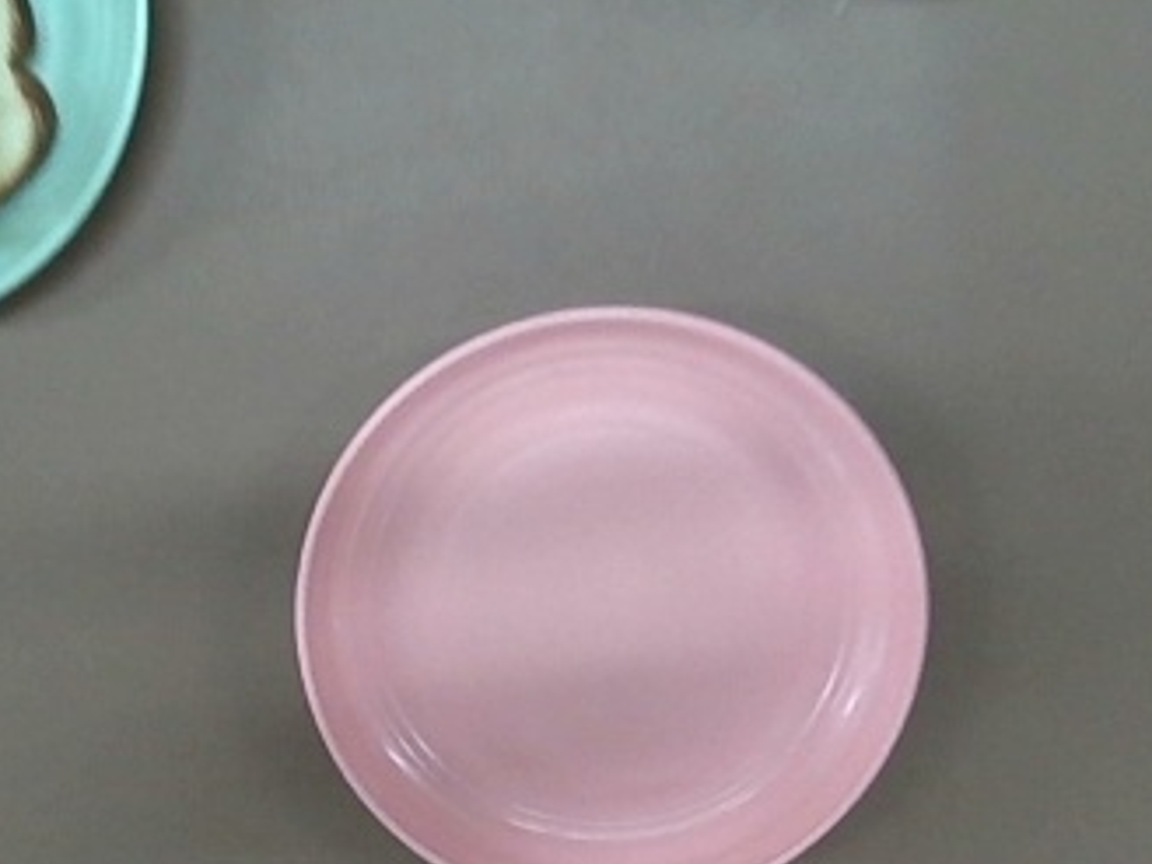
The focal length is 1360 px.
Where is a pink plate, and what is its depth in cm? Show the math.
Position in the image: (611, 610)
Opposite edges: (295, 612), (929, 612)
Size in pixels = 929 - 295 = 634 px
True size ≈ 19.9 cm
Distance = focal length * true size / size in pixels = 1360 * 19.9 / 634 = 42.7 cm
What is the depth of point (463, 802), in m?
0.451
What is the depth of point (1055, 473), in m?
0.437
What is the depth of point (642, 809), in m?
0.457
